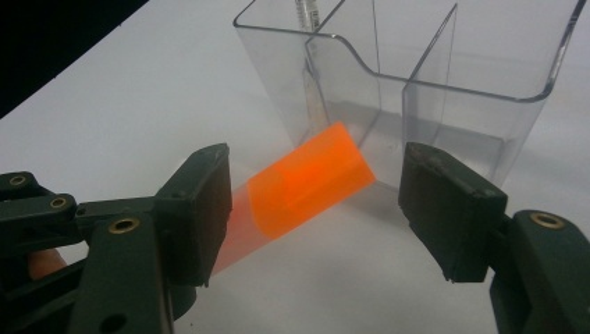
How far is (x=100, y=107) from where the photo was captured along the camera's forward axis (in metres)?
0.340

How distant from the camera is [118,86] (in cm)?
35.5

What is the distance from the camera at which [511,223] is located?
0.069 meters

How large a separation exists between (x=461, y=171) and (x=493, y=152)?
0.163 feet

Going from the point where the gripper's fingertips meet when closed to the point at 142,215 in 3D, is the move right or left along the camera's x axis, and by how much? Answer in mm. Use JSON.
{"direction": "left", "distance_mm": 45}

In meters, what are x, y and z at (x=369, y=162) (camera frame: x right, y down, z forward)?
(0.043, -0.003, 0.175)

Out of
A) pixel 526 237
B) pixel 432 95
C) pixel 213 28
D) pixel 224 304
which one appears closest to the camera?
pixel 526 237

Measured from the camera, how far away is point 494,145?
4.45 inches

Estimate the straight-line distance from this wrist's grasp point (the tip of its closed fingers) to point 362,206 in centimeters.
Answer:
7.8

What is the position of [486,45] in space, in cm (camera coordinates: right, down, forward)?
(14.6, -9.2, 22.8)

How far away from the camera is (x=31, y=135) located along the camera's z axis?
34.4cm

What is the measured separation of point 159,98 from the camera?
0.317 meters

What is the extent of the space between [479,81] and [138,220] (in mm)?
229

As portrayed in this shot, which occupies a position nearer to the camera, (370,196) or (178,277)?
(178,277)

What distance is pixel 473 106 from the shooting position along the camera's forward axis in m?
0.103

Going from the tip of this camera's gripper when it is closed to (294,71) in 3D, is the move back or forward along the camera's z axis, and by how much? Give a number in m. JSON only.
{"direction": "forward", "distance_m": 0.032}

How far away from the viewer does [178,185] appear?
0.075 metres

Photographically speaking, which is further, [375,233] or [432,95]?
[375,233]

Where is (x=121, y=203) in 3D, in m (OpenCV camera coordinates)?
(-0.054, 0.012, 0.094)

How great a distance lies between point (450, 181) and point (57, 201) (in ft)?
0.441

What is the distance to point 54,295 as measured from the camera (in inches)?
2.67

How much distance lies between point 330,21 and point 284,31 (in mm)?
26

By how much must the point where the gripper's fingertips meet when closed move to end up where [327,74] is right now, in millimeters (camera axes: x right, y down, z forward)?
(6, -47, 19)

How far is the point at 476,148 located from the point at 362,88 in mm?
51

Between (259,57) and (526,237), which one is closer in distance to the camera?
(526,237)

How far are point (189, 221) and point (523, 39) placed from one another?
266 millimetres

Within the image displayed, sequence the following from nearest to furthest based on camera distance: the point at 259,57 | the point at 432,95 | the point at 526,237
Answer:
1. the point at 526,237
2. the point at 432,95
3. the point at 259,57
